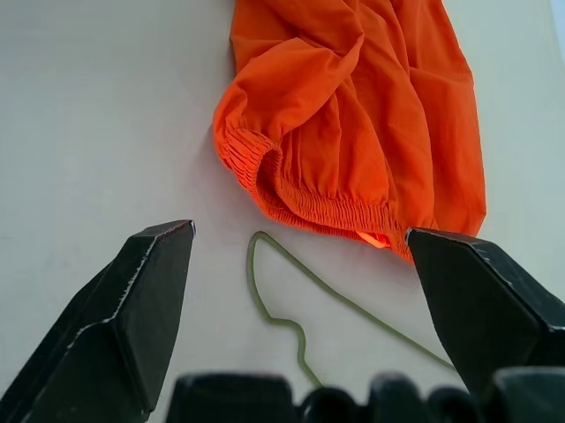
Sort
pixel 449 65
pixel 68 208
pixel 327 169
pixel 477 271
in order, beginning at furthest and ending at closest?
pixel 449 65 > pixel 327 169 > pixel 68 208 > pixel 477 271

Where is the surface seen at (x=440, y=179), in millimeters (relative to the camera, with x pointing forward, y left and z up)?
(313, -146, 29)

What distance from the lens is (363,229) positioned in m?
0.248

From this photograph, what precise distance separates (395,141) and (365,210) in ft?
0.231

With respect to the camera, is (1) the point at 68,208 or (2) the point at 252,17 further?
(2) the point at 252,17

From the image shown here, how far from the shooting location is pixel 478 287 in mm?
70

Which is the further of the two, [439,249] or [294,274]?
[294,274]

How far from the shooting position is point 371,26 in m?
0.303

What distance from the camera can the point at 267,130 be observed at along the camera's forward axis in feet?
0.714

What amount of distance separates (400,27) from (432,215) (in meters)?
0.184

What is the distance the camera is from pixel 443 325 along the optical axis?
84mm

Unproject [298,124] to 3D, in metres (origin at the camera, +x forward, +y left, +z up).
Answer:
(0.226, -0.013, 0.056)

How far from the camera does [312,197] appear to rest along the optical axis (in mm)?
241

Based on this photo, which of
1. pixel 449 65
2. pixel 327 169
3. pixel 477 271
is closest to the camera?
pixel 477 271

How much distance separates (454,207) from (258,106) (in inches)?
7.87

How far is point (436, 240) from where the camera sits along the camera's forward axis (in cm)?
8.6

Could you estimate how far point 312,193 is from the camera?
244 mm

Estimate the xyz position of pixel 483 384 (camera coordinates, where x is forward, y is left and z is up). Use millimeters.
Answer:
(70, -41, -35)

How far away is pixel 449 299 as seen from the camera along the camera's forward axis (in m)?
0.081

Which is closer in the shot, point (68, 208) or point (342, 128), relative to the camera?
point (68, 208)

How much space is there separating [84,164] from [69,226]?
3.6 cm

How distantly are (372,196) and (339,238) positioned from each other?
4.2cm

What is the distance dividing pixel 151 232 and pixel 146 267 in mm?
18
